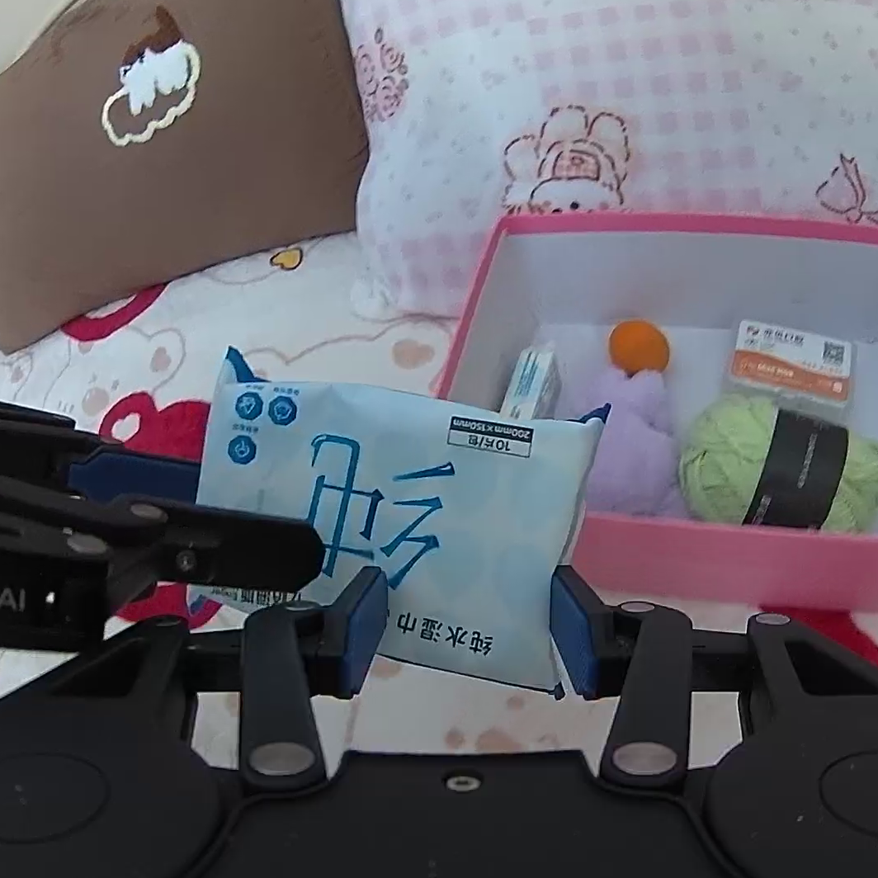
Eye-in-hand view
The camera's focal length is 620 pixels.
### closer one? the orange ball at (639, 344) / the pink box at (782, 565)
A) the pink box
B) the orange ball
A)

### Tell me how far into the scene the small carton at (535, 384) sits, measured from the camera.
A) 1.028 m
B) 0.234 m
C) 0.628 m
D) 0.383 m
D)

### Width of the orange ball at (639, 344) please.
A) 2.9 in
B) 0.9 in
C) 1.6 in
C)

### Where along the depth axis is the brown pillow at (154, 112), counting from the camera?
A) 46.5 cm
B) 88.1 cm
A)

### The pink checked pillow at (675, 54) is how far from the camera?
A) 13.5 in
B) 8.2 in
A)

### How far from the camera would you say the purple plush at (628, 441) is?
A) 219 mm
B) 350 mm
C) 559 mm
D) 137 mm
B)

